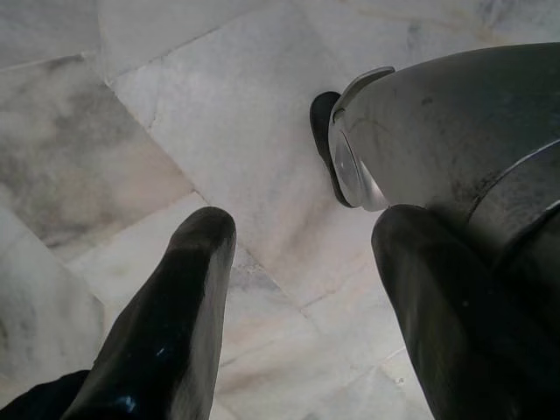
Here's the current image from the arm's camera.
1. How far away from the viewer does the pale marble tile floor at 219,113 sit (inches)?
Approximately 22.7 in.
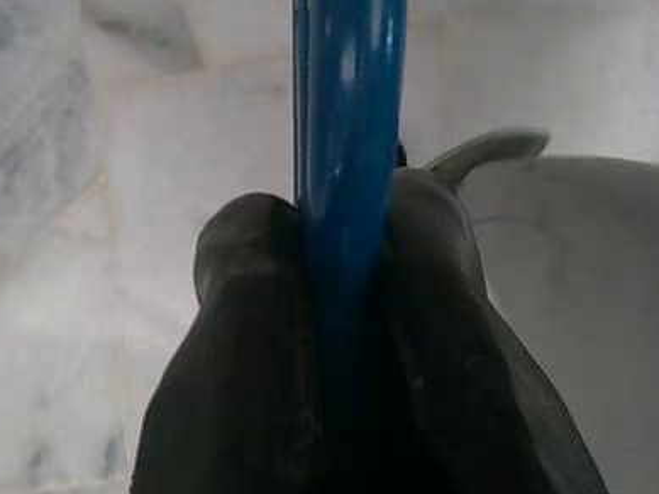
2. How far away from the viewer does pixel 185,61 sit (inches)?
Approximately 24.2 in.
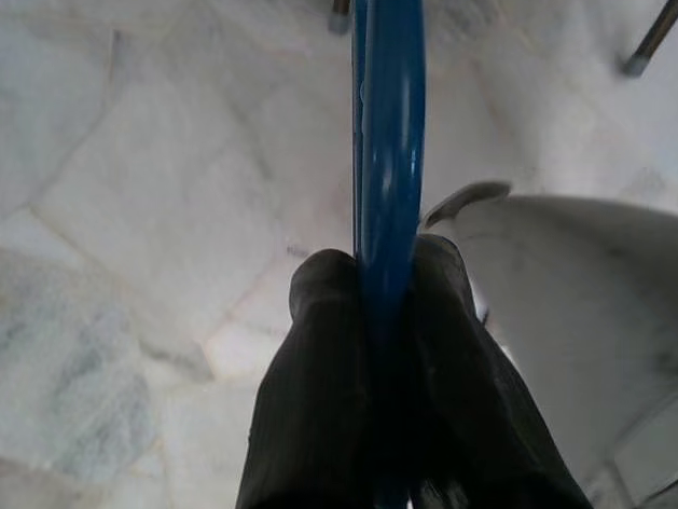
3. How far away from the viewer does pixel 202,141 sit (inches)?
Approximately 23.5 in.
